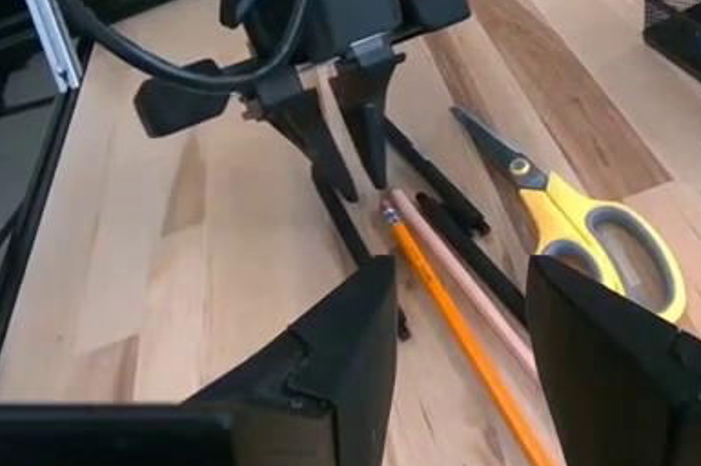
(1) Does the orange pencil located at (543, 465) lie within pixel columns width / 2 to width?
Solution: yes
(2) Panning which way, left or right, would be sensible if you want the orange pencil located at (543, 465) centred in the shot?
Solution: right
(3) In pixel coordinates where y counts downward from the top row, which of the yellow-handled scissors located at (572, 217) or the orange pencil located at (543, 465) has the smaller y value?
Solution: the yellow-handled scissors
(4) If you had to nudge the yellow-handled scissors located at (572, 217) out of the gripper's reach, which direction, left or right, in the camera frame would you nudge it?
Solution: right
